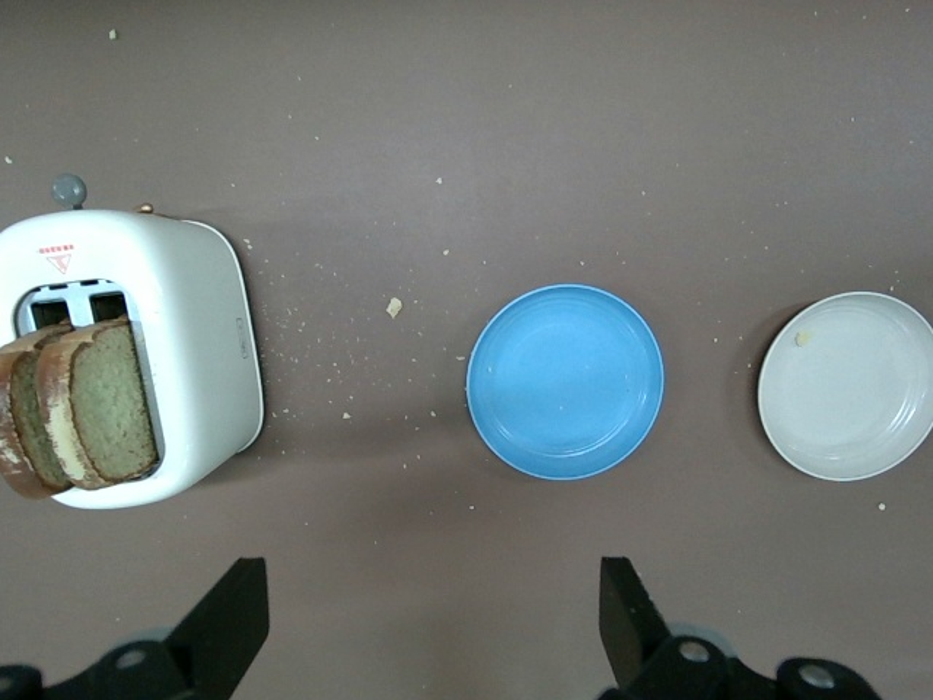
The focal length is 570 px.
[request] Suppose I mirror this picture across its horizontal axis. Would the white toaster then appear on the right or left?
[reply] left
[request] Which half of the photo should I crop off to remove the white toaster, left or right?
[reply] left
